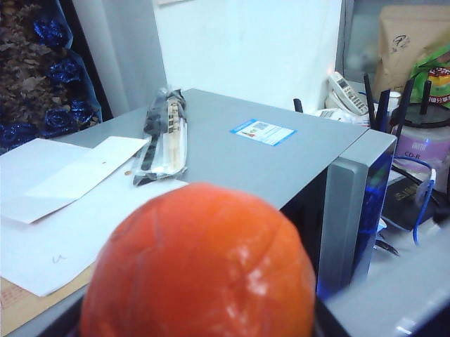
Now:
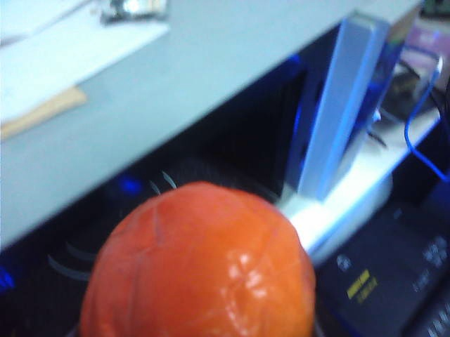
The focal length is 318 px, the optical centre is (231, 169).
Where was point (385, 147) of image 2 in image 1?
[397, 253]
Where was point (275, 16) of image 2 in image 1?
[272, 166]
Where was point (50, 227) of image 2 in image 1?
out of view
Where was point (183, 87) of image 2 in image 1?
hidden
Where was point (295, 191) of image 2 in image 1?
hidden
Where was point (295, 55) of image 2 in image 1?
[291, 200]
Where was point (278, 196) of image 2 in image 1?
hidden
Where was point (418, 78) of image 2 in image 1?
[417, 183]
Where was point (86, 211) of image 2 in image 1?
out of view
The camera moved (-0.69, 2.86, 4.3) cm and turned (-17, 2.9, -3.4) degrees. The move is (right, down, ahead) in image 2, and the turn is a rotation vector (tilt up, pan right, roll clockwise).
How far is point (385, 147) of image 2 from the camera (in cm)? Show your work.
Match in image 1: (397, 253)
Lens distortion: small
Corrected for the turn = (397, 253) rotated by (17, -2.9, 3.4) degrees = (369, 165)
Disparity in y = 165 - 147 = 18 px
Pixels from centre = 165 - 169 = -4 px
Depth = (focal length * move down - pixels from centre * move ahead) / disparity = (318 * 2.86 - (-4) * 4.3) / 18 = (909.48 - (-17.2)) / 18 = 926.68 / 18 = 51.5 cm
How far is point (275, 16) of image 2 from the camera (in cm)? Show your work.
Match in image 1: (272, 166)
Lens distortion: small
Corrected for the turn = (272, 166) rotated by (17, -2.9, 3.4) degrees = (260, 71)
Disparity in y = 71 - 16 = 55 px
Pixels from centre = 71 - 169 = -98 px
Depth = (focal length * move down - pixels from centre * move ahead) / disparity = (318 * 2.86 - (-98) * 4.3) / 55 = (909.48 - (-421.4)) / 55 = 1330.88 / 55 = 24.2 cm
